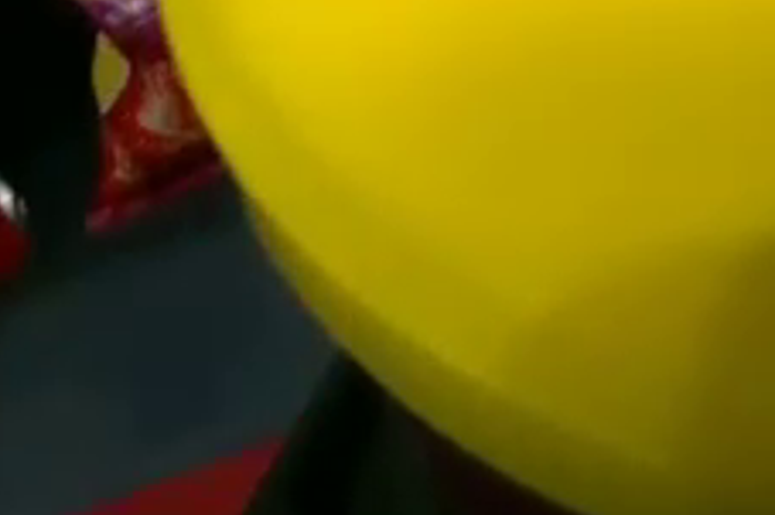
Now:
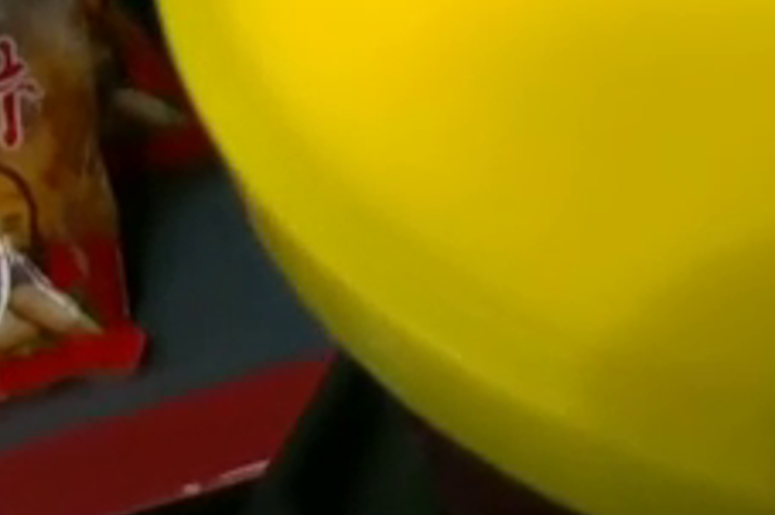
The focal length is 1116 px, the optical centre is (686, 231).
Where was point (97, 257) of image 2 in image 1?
out of view
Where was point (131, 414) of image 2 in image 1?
out of view
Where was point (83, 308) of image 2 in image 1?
out of view
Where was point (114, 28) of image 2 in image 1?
out of view
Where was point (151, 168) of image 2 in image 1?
out of view
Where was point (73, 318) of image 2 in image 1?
out of view
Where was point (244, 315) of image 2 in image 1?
[62, 450]
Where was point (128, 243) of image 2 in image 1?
out of view
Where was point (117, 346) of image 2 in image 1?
out of view
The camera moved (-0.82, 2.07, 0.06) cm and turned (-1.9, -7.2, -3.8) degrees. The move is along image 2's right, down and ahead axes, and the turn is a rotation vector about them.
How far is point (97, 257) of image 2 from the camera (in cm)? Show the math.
Match in image 1: out of view, so can't triangulate
Depth by eye ~ 45.9 cm
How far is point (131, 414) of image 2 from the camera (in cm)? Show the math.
Match in image 1: out of view, so can't triangulate
Depth by eye ~ 42.4 cm
